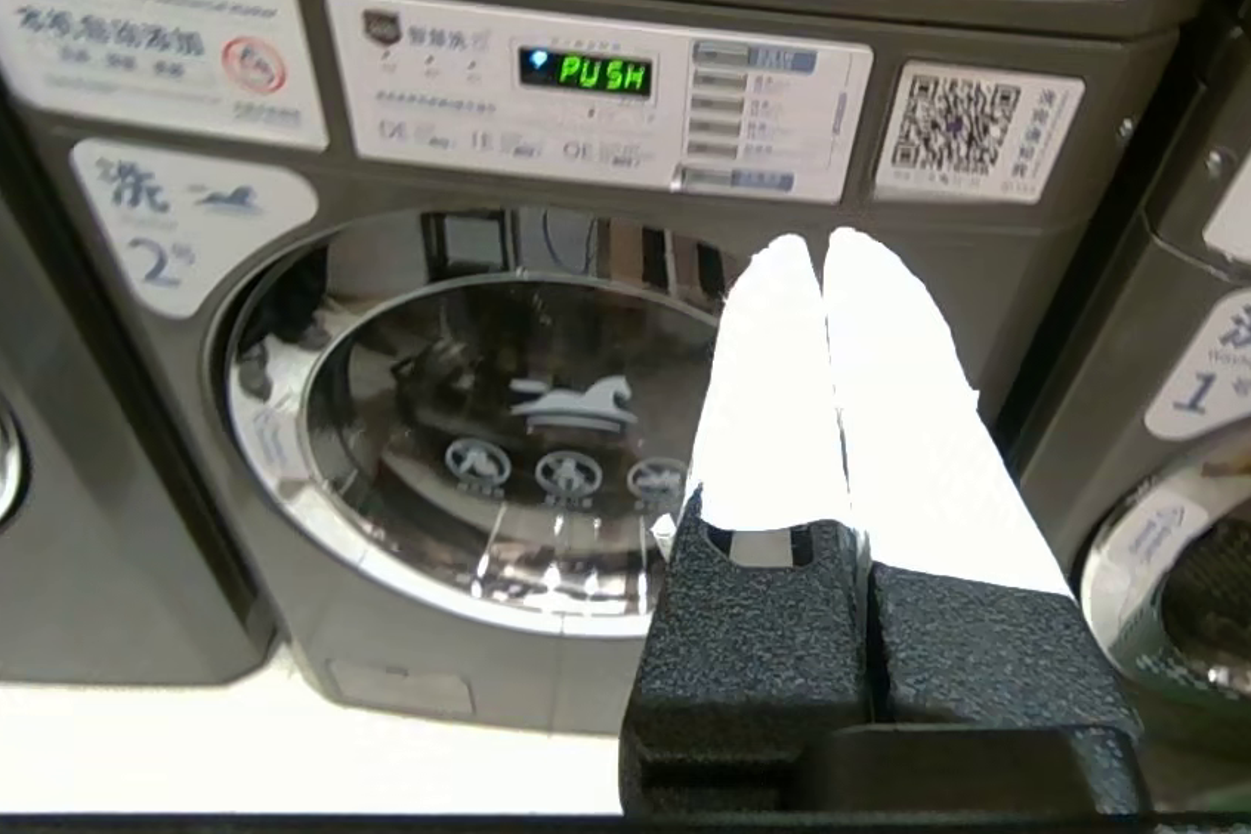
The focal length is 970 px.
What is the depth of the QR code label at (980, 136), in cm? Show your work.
Physical span: about 10.0 cm
Endpoints: (889, 127), (1060, 145)
Span in pixels = sqrt((1060 - 889)^2 + (145 - 127)^2) = 172 px
Distance = focal length * physical span / span in pixels = 970 * 10.0 / 172 = 56.4 cm
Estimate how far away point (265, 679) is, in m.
1.17
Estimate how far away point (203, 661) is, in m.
1.11
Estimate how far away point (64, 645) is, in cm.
106.8
